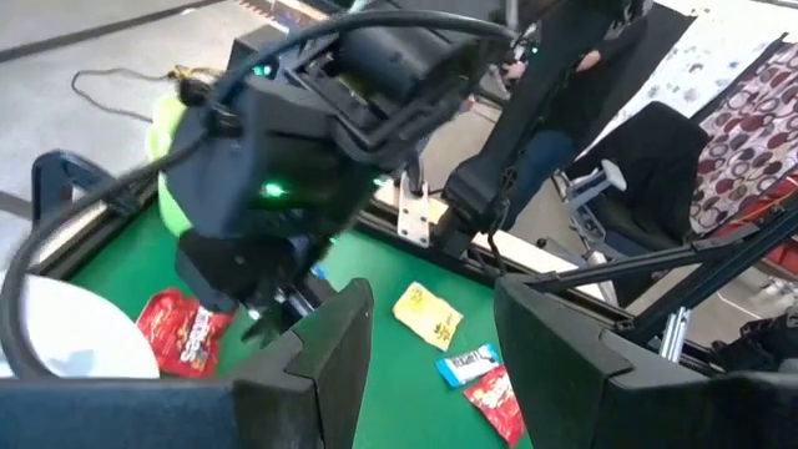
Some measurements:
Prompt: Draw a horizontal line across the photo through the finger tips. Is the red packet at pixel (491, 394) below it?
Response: Yes.

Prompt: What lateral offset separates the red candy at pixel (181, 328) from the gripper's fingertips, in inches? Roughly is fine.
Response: For the red candy at pixel (181, 328): 8 inches to the left.

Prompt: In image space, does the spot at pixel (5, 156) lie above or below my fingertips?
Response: The spot at pixel (5, 156) appears above the fingertips in the frame.

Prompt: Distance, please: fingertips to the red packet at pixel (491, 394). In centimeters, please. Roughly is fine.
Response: approx 38 centimeters

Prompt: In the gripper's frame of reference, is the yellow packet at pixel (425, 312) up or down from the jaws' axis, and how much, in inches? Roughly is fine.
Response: The up/down move of the end effector in its own frame that lines it up with the yellow packet at pixel (425, 312) is 8 inches down.

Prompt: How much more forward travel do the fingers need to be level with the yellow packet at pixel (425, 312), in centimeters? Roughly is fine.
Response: The yellow packet at pixel (425, 312) is 34 centimeters ahead.

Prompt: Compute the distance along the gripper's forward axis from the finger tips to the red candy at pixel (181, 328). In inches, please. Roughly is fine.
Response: About 8 inches.

